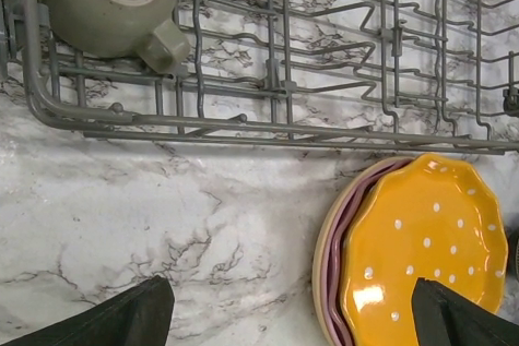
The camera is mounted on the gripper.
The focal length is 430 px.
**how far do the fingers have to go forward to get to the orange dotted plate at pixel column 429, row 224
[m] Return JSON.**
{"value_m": 0.165}

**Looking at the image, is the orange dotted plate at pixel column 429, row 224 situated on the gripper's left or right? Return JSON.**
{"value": "right"}

